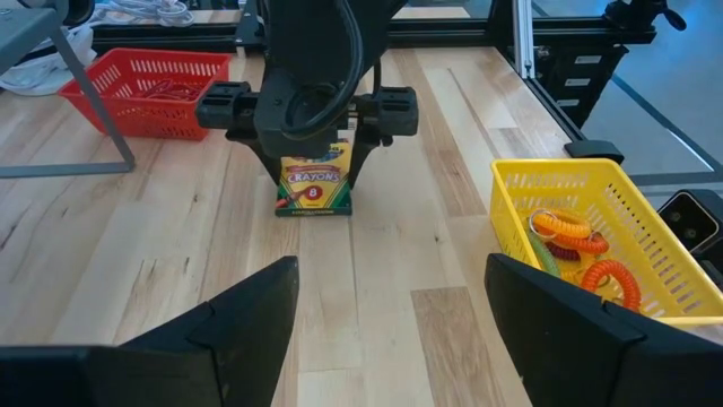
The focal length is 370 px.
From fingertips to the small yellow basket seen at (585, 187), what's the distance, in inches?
11.5 inches
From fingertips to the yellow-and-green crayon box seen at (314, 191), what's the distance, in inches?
9.8 inches
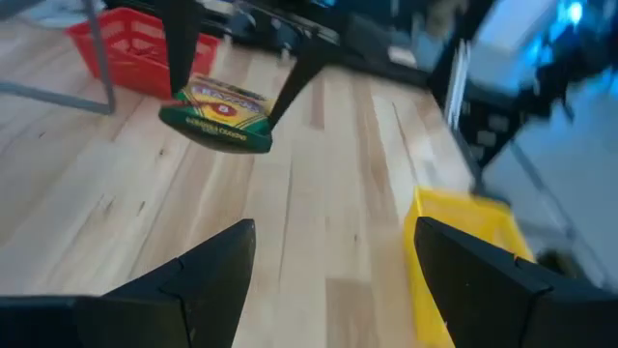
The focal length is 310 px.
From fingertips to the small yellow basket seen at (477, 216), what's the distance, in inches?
11.4 inches
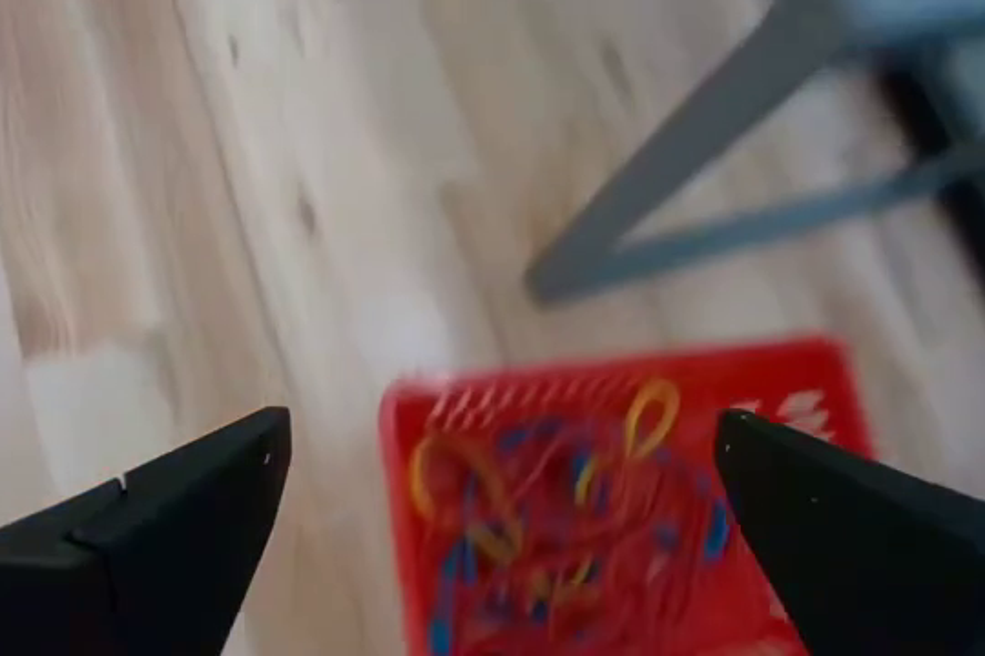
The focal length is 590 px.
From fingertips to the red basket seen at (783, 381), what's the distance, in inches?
5.5 inches
